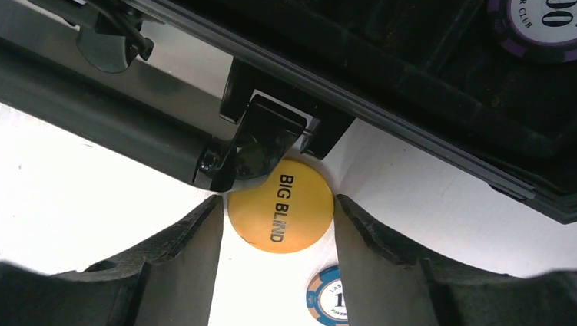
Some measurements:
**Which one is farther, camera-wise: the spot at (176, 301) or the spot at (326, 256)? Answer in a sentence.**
It's the spot at (326, 256).

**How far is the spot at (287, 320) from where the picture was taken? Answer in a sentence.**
It's about 17.7cm away.

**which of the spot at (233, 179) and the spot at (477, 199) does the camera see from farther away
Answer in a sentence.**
It's the spot at (477, 199).

